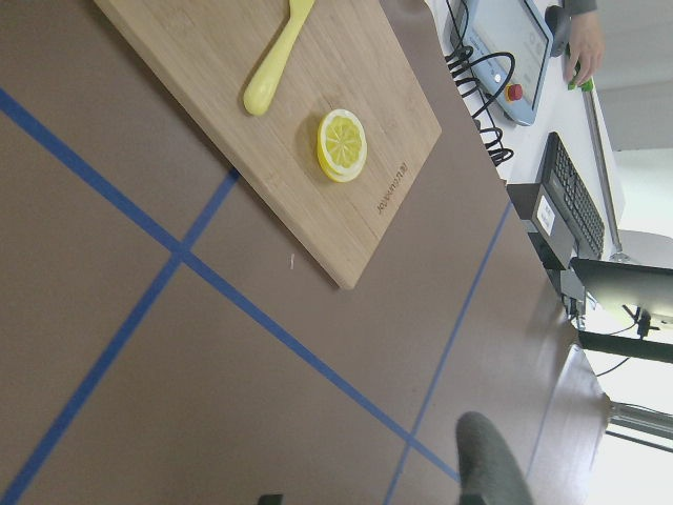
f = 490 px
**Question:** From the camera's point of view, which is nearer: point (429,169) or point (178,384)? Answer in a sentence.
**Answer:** Comparing point (429,169) and point (178,384), the smaller distance from the camera belongs to point (178,384).

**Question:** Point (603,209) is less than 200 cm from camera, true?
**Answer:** Yep.

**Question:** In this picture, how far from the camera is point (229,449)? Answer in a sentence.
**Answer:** The distance between the lens and point (229,449) is 42.0 cm.

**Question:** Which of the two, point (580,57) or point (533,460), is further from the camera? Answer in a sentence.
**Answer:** Seen from the camera, of point (580,57) and point (533,460) the further one is point (580,57).

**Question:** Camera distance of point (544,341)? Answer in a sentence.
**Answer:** The estimated depth of point (544,341) from the camera is 90.6 cm.

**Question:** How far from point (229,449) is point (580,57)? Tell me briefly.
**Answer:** Straight-line distance, point (580,57) to point (229,449): 114.9 cm.

